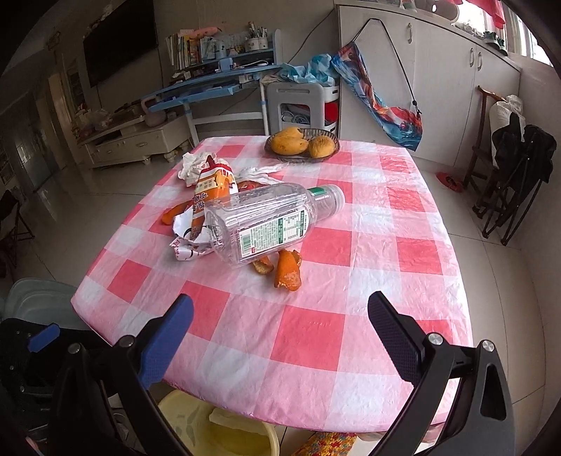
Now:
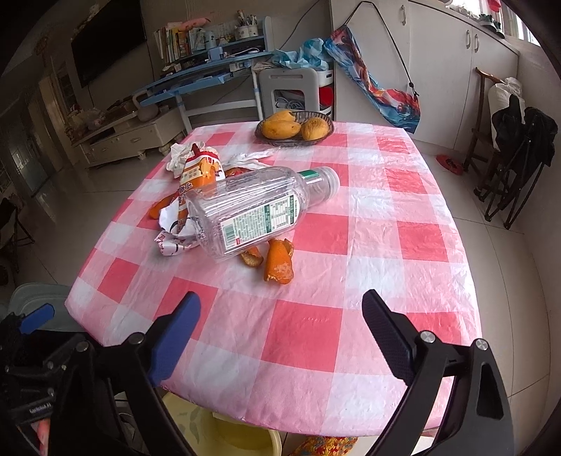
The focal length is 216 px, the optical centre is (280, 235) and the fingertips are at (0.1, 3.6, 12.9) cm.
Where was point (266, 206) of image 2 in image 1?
[280, 219]
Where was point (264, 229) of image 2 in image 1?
[277, 240]
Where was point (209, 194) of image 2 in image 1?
[228, 205]
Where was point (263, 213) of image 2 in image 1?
[277, 226]
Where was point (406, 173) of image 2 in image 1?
[406, 192]
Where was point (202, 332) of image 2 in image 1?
[213, 333]
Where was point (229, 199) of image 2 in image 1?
[248, 211]
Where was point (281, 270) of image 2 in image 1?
[291, 278]
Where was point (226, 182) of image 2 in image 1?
[240, 195]
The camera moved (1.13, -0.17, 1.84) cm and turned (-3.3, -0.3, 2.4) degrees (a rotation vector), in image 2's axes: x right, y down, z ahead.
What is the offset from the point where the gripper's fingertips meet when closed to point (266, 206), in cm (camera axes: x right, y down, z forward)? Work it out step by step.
In image 1: (280, 219)
Lens distortion: small
Without the rotation = (280, 219) rotated by (3.3, 0.3, -2.4) degrees = (280, 206)
Parallax in x = 280 - 266 = 14 px
Pixels from centre = 280 - 280 = 0 px
Depth = (focal length * move right - pixels from centre * move ahead) / parallax = (216 * 1.13 - 0 * 1.84) / 14 = (244.08 - 0) / 14 = 244.08 / 14 = 17.4 cm
Right of the camera = (x - centre x) * depth / focal length = (266 - 280) * 17.4 / 216 = -1.1 cm
Down from the camera = (y - centre y) * depth / focal length = (206 - 235) * 17.4 / 216 = -2.3 cm
Offset = (right, down, depth) - fingertips = (-1.1, -2.3, 17.4) - (0.1, 3.6, 12.9) = (-1.2, -5.9, 4.5) cm
Between the fingers? no
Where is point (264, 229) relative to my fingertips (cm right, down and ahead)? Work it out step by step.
In image 1: (277, 240)
Lens distortion: small
Without the rotation = (277, 240) rotated by (3.3, 0.3, -2.4) degrees = (278, 228)
Parallax in x = 278 - 264 = 14 px
Pixels from centre = 278 - 280 = -2 px
Depth = (focal length * move right - pixels from centre * move ahead) / parallax = (216 * 1.13 - (-2) * 1.84) / 14 = (244.08 - (-3.68)) / 14 = 247.76 / 14 = 17.7 cm
Right of the camera = (x - centre x) * depth / focal length = (264 - 280) * 17.7 / 216 = -1.3 cm
Down from the camera = (y - centre y) * depth / focal length = (229 - 235) * 17.7 / 216 = -0.5 cm
Offset = (right, down, depth) - fingertips = (-1.3, -0.5, 17.7) - (0.1, 3.6, 12.9) = (-1.4, -4.1, 4.8) cm
Between the fingers? no
